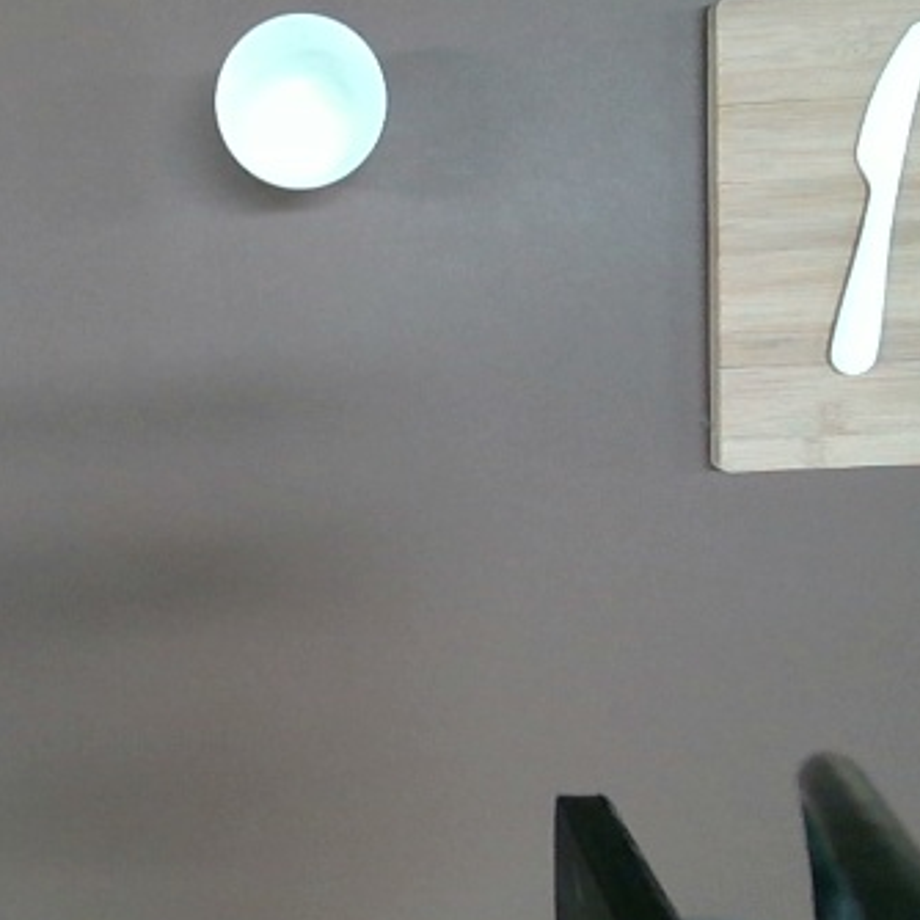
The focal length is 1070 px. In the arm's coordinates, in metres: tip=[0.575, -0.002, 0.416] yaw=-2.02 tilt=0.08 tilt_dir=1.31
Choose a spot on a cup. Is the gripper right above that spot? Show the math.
Cup: at (298, 84)
Where the gripper would land: (346, 433)
Error right in the image ~ -0.021 m
Error up in the image ~ 0.179 m
Image right, in the arm's axes = (cos(yaw), sin(yaw)) = (cos(-2.02), sin(-2.02)) = (-0.434, -0.901)
Image up, in the arm's axes = (-sin(yaw), cos(yaw)) = (0.901, -0.434)
Move = error right * image right + error up * image up = -0.021 * (-0.434, -0.901) + 0.179 * (0.901, -0.434) = (0.170, -0.059) m
New position = tip + move = (0.575, -0.002) + (0.170, -0.059) = (0.745, -0.061) m
Length of the move = sqrt(0.170**2 + (-0.059)**2) = 0.180 m
Lined up (within 0.02 m)? 0.180 >= 0.02, so no
